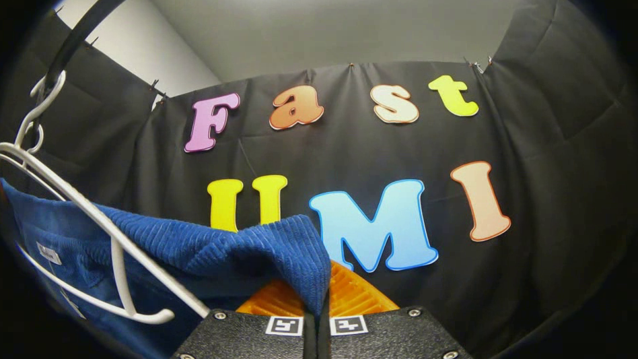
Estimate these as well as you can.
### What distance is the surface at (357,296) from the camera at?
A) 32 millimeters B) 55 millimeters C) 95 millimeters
C

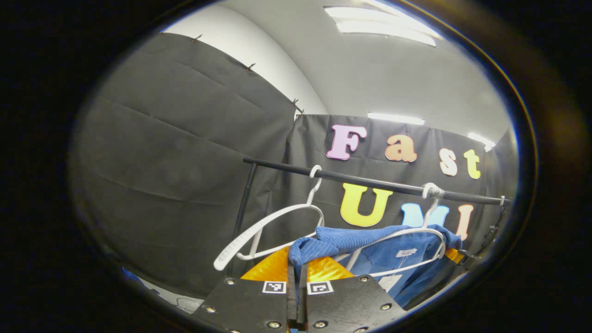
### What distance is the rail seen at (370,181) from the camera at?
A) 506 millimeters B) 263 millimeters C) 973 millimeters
B

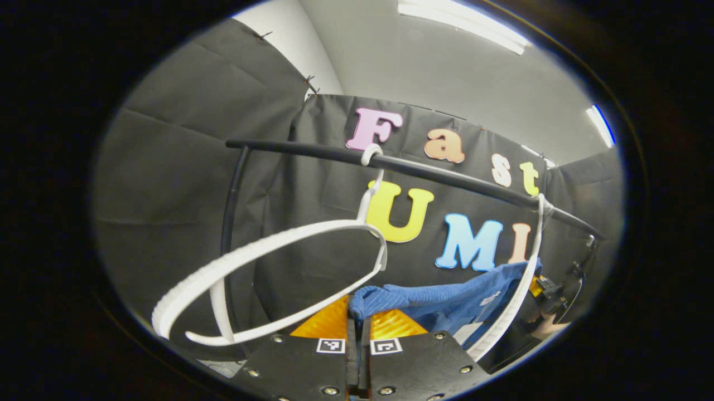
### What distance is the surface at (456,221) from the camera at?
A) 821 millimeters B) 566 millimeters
A

